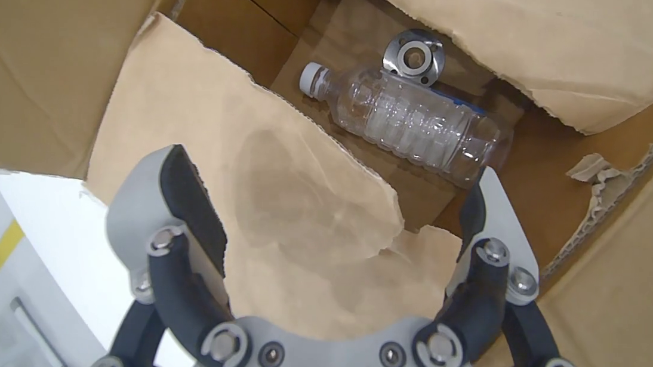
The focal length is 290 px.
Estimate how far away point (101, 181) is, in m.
0.165
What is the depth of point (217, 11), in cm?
17.1
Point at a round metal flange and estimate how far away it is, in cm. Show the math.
Location: (413, 54)
Edges: (389, 44), (443, 66)
Apparent size = sqrt((443 - 389)^2 + (66 - 44)^2) = 58 px
Real size: about 5.3 cm
Distance = focal length * real size / apparent size = 290 * 5.3 / 58 = 26.5 cm
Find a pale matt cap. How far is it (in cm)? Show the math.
Location: (312, 67)
Edges: (304, 92), (319, 63)
Apparent size = sqrt((319 - 304)^2 + (92 - 63)^2) = 33 px
Real size: about 2.9 cm
Distance = focal length * real size / apparent size = 290 * 2.9 / 33 = 25.5 cm
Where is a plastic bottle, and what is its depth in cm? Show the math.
Location: (434, 135)
Edges: (305, 67), (501, 163)
Apparent size = sqrt((501 - 305)^2 + (163 - 67)^2) = 218 px
Real size: about 18.6 cm
Distance = focal length * real size / apparent size = 290 * 18.6 / 218 = 24.7 cm
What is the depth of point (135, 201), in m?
0.078
